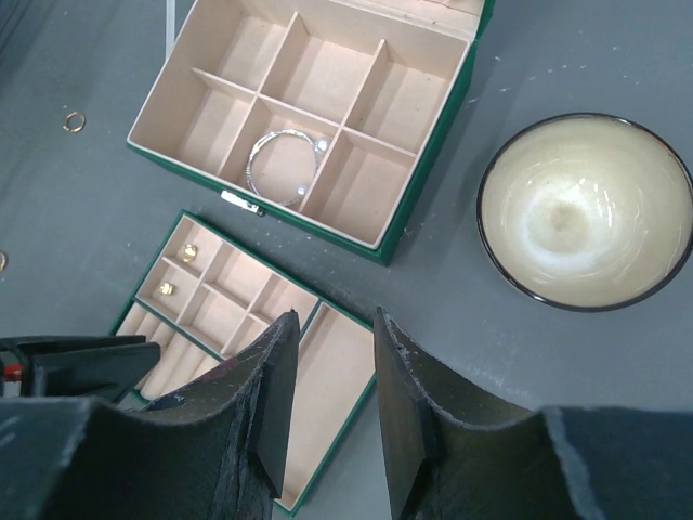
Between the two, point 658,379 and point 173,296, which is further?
point 173,296

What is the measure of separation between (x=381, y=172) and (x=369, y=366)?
0.524ft

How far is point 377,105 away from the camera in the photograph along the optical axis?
1.196 feet

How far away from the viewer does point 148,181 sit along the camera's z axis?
40.2 centimetres

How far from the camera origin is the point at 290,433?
0.342 metres

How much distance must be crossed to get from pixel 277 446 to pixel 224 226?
1.011 feet

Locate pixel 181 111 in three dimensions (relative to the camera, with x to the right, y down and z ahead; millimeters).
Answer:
(-147, -136, 376)

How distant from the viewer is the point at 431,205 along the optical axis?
35.0 centimetres

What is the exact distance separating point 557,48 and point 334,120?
19.4 cm

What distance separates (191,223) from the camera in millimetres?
376

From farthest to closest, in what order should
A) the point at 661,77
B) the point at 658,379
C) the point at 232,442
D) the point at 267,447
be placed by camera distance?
the point at 661,77 > the point at 658,379 > the point at 267,447 > the point at 232,442

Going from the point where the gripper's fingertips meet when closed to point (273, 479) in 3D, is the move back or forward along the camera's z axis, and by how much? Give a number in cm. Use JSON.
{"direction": "back", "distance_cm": 5.7}

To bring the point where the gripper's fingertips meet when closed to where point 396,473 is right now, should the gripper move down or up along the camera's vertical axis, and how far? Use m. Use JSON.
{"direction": "down", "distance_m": 0.025}

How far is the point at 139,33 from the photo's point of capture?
427 millimetres

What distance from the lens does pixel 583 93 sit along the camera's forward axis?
1.112ft

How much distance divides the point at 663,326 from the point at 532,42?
248 mm

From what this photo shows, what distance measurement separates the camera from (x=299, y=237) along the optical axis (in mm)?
367

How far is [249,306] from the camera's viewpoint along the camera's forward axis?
0.362 metres

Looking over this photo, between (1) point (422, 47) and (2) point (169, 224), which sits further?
(2) point (169, 224)

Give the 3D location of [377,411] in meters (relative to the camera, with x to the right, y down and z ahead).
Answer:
(0.025, 0.117, 0.335)

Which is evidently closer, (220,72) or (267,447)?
(267,447)

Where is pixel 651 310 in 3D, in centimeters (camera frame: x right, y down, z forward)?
(22.5, 3.5, 31.0)

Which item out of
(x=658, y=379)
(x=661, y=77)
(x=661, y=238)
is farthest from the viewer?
(x=661, y=77)

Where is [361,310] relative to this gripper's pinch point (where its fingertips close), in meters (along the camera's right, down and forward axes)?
(0.016, 0.018, 0.200)

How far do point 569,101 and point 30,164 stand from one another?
0.513m

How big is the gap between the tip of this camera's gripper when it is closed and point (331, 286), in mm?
207

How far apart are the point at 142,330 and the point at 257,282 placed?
0.106 m
